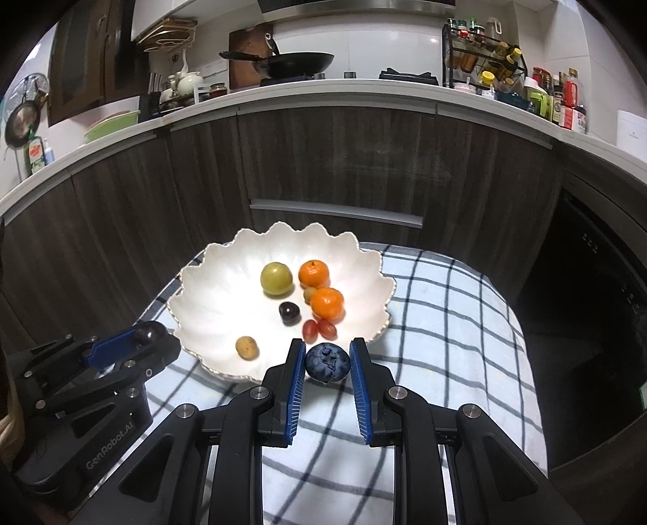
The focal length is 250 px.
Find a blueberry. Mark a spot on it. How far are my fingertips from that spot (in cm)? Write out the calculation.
Where the fingertips would meet: at (328, 347), depth ~ 12.9 cm
Blueberry: at (326, 360), depth ~ 10.9 cm
Ahead = object depth - fingertip depth = 10.9 - 12.9 = -2.0 cm
Right of the fingertips ~ -0.1 cm
Down from the fingertips ~ 0.0 cm
Total distance = sqrt(ahead**2 + right**2 + down**2) = sqrt((-2.0)**2 + (-0.1)**2 + 0.0**2) = 2.0 cm
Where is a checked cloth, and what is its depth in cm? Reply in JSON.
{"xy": [452, 343], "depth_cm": 28.9}
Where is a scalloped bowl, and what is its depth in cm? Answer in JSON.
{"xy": [221, 303], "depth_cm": 34.5}
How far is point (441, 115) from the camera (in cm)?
48.7
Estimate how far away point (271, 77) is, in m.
0.725
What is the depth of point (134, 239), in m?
0.732
